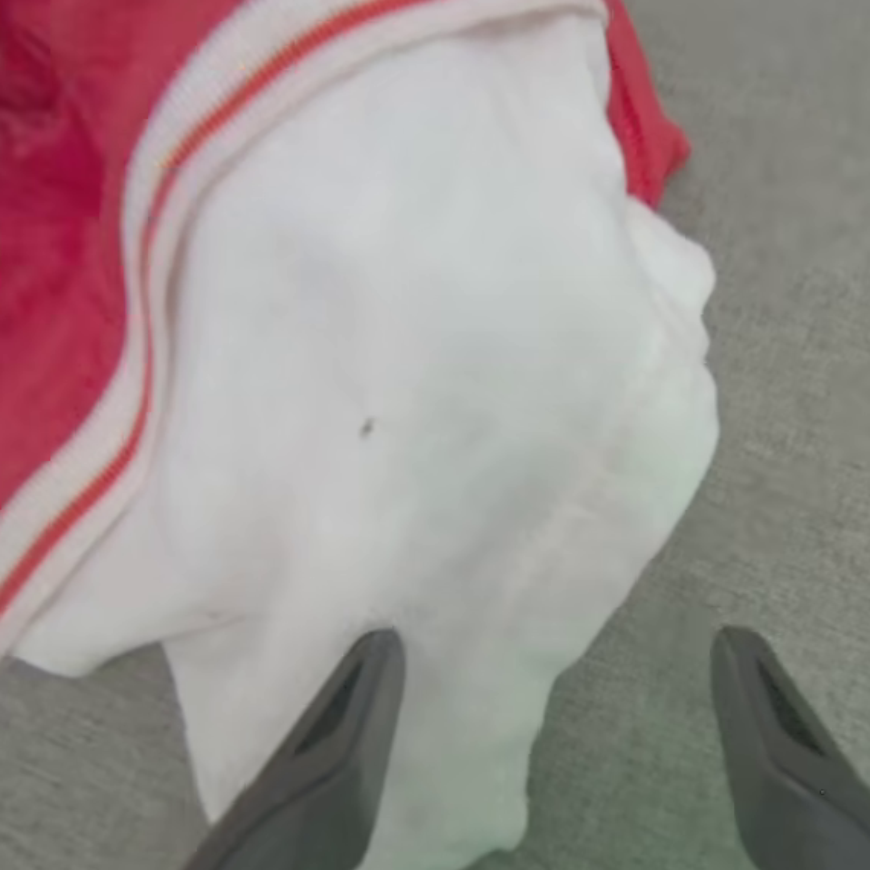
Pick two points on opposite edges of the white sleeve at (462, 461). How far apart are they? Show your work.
True size ≈ 7.6 cm
Opposite edges: (175, 316), (651, 556)
Size in pixels = √((651 − 175)² + (556 − 316)²) = 533 px
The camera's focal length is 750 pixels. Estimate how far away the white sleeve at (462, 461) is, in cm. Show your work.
Depth = focal length × true size / size in pixels = 750 × 7.6 / 533 = 10.7 cm
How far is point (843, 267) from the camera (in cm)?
18.0
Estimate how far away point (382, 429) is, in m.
0.098
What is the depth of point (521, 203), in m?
0.099
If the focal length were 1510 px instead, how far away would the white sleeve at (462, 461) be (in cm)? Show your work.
Depth = focal length × true size / size in pixels = 1510 × 7.6 / 533 = 21.5 cm
